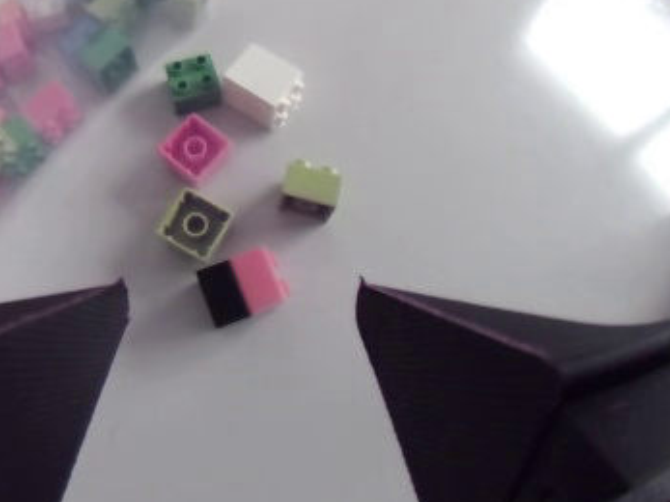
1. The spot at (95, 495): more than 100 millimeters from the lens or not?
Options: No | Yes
Yes
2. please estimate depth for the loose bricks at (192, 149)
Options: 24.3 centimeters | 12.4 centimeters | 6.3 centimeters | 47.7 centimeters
24.3 centimeters
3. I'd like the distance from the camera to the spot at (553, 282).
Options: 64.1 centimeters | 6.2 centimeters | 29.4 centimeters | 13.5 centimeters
29.4 centimeters
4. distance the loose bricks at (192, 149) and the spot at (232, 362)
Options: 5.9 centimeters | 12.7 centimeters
12.7 centimeters
